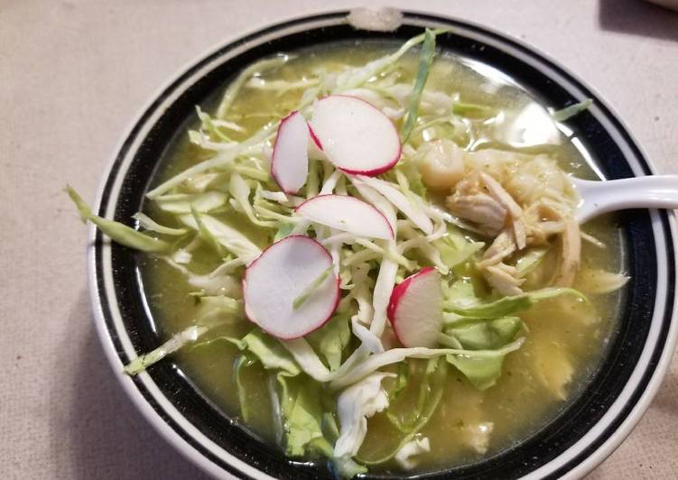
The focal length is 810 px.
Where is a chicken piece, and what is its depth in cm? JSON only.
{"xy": [508, 207], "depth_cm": 25.1}
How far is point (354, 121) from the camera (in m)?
0.255
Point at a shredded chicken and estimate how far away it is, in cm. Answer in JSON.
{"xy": [517, 213], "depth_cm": 25.1}
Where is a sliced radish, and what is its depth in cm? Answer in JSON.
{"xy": [290, 286], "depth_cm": 22.9}
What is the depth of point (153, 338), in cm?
23.9
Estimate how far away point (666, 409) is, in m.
0.254
